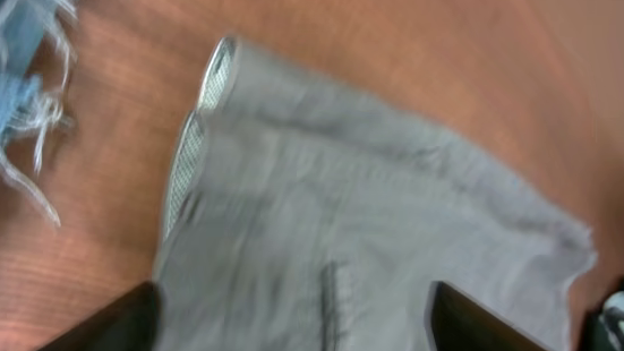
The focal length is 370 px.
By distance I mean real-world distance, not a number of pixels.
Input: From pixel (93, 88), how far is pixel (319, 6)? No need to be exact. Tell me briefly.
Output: About 132 mm apart.
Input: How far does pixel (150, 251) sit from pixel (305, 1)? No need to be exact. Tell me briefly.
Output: Estimated: 155 mm.
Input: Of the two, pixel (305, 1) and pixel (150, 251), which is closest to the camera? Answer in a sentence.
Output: Pixel (150, 251) is closest.
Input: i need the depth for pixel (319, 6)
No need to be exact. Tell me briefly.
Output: About 212 mm from the camera.
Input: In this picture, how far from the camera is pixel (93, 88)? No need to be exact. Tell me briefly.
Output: Somewhere near 142 mm.
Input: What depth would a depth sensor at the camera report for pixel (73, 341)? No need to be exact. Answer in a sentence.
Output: It's roughly 62 mm from the lens.
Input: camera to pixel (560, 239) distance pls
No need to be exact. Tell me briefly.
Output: Depth: 459 mm.
